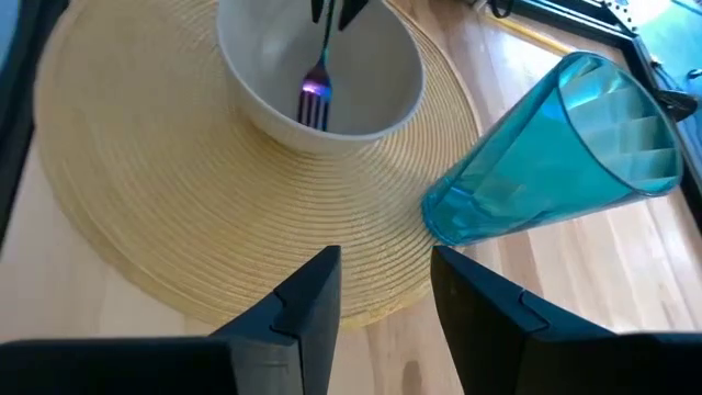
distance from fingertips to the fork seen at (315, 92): 20.0cm
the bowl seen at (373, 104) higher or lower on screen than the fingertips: higher
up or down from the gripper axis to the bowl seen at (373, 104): up
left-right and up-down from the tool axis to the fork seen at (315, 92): left by 4.4cm; up by 3.5cm
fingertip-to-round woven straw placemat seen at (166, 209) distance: 18.6cm
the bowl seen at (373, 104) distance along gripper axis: 20.8cm
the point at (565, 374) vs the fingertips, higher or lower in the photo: lower
